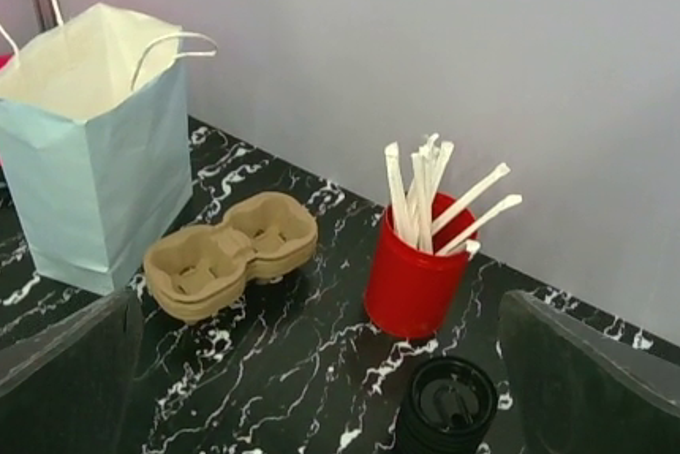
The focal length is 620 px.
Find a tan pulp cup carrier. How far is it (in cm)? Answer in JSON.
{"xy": [198, 271], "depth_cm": 76.2}
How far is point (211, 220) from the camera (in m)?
0.869
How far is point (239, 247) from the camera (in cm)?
73.9
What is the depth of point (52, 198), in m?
0.652
